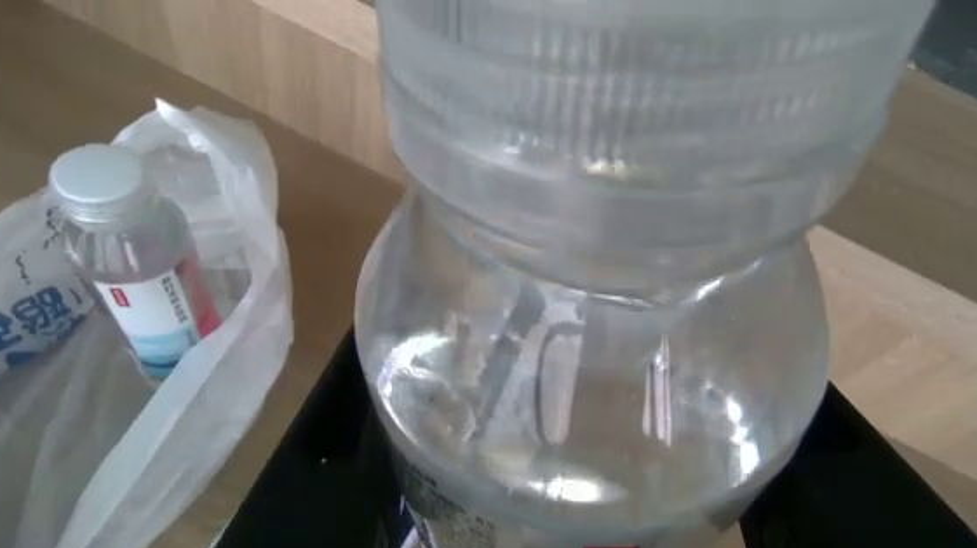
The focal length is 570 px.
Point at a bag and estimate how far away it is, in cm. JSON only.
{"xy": [87, 451], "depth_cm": 36.7}
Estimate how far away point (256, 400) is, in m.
0.404
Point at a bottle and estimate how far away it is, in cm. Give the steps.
Position in the image: (126, 228)
Endpoints: (90, 280), (185, 219)
Size in pixels = √((185 − 90)² + (280 − 219)²) = 113 px
Actual size ≈ 5.5 cm
Distance = focal length × actual size / size in pixels = 570 × 5.5 / 113 = 27.7 cm
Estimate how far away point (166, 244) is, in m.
0.302
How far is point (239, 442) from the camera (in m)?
0.389
